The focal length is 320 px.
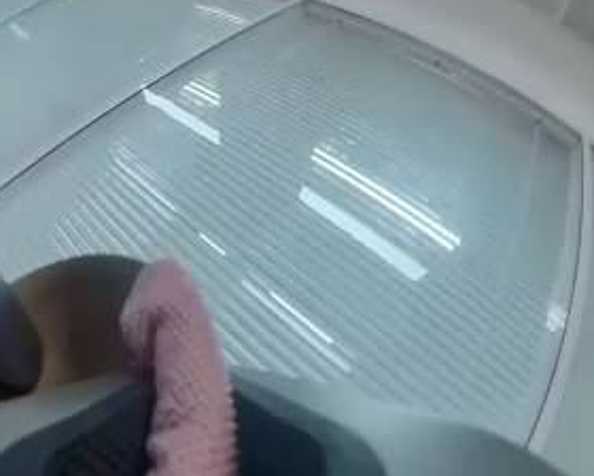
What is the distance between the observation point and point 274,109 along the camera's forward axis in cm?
73.1

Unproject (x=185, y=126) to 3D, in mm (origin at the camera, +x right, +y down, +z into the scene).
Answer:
(-242, -253, 661)

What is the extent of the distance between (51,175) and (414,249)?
0.75m

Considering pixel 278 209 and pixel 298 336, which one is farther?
pixel 278 209

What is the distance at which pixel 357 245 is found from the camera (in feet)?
1.95

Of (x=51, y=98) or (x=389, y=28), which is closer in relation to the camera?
(x=51, y=98)

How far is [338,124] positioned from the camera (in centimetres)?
73.9

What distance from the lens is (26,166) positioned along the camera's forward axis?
0.53 meters

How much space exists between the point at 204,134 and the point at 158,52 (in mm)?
399

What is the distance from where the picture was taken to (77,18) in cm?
87.8

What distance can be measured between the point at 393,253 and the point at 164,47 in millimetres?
838

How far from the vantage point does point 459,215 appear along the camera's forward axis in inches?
26.32

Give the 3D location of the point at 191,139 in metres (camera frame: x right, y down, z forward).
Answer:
(-0.220, -0.216, 0.646)

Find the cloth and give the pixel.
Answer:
[175, 455]

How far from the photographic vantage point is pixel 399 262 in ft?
1.94

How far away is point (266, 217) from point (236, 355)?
247 mm

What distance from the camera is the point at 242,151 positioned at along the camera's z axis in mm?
650

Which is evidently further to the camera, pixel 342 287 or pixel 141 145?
pixel 141 145
